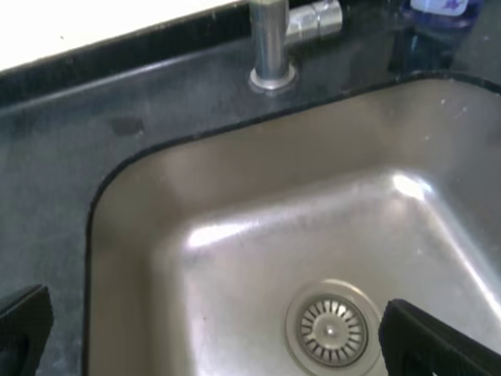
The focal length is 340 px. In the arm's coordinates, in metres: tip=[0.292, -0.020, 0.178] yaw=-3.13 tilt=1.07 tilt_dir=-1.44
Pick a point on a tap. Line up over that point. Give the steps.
Tap: at (271, 47)
Going straight down, the gripper lands at: (266, 360)
Gap right in the picture ≈ 0.024 m
Gap up in the picture ≈ 0.289 m
Picture right, in the arm's axes = (cos(yaw), sin(yaw)) = (cos(-3.13), sin(-3.13)) = (-1.000, -0.012)
Picture up, in the arm's axes = (-sin(yaw), cos(yaw)) = (0.012, -1.000)
Move = gap right × picture right + gap up × picture up = 0.024 × (-1.000, -0.012) + 0.289 × (0.012, -1.000) = (-0.021, -0.289) m
Goal = tip + move = (0.292, -0.020) + (-0.021, -0.289) = (0.271, -0.309) m
Distance to move = √((-0.021)² + (-0.289)²) = 0.290 m
Lined up before moving (within 0.02 m)? 0.290 ≥ 0.02, so no
